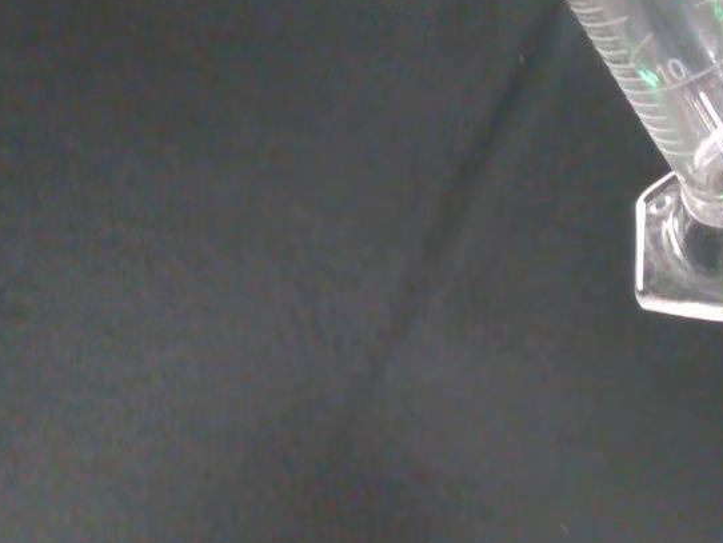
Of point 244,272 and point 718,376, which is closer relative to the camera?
point 244,272

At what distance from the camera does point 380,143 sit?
322 mm

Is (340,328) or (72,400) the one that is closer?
(72,400)

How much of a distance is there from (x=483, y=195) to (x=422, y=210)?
28 mm

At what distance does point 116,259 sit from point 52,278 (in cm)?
2.3

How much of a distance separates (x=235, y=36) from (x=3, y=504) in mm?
196

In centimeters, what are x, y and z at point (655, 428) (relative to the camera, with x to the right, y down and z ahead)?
(14.6, 7.8, 40.9)

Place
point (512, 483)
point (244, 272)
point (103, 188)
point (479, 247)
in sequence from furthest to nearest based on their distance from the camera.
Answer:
point (512, 483) → point (479, 247) → point (244, 272) → point (103, 188)

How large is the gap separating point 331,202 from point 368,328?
2.27 inches

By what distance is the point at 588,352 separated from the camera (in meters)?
0.384

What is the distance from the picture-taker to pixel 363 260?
0.334m

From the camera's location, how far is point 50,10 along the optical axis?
0.271 m

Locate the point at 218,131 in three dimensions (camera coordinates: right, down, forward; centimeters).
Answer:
(-5.3, -5.2, 30.0)

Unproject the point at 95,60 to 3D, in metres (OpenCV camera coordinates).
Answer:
(-0.091, -0.072, 0.280)

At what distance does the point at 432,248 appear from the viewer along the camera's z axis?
0.343m

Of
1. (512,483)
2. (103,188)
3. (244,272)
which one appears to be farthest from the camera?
(512,483)

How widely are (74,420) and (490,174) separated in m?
0.192

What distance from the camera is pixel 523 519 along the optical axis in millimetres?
396

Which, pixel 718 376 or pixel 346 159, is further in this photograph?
pixel 718 376

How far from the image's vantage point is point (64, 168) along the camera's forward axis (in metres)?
0.287

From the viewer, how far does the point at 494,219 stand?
0.348 m

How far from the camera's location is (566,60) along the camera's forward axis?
1.110 ft

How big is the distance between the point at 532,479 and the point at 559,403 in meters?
0.039
